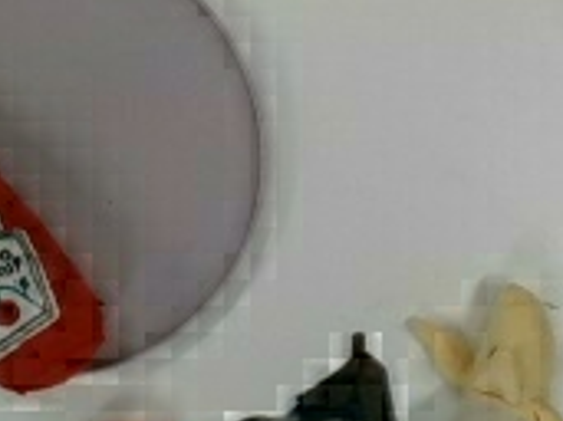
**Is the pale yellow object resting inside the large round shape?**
No, it lies outside the round shape, near the lower right corner.

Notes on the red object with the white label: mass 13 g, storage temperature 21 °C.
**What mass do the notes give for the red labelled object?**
13 g

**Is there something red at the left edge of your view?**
Yes, there is.

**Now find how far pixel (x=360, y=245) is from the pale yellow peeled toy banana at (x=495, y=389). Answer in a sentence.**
My estimate is 11.2 centimeters.

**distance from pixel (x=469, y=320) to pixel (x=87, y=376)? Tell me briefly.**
Estimated: 22.2 centimeters.

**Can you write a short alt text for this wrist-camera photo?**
A red object with a white label overlaps a round grey plate-like shape on a pale surface, with a dark pointed object and a pale yellow banana-like object near the bottom.

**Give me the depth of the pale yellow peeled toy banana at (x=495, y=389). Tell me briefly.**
57.0 centimeters.

